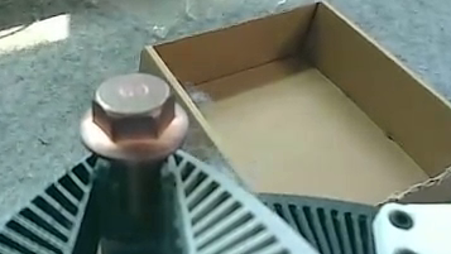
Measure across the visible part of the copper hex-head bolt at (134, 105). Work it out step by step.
Physical size: about 1.7 cm
Endpoints: (134, 73), (134, 162)
Size in the image = 162 - 73 = 89 px
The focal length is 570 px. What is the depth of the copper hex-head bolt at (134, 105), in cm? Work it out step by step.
Depth = focal length * physical size / size in the image = 570 * 1.7 / 89 = 10.9 cm
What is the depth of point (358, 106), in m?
0.41
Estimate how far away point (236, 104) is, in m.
0.40
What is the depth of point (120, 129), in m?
0.11
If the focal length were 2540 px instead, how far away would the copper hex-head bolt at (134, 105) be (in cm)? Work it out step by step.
Depth = focal length * physical size / size in the image = 2540 * 1.7 / 89 = 48.5 cm
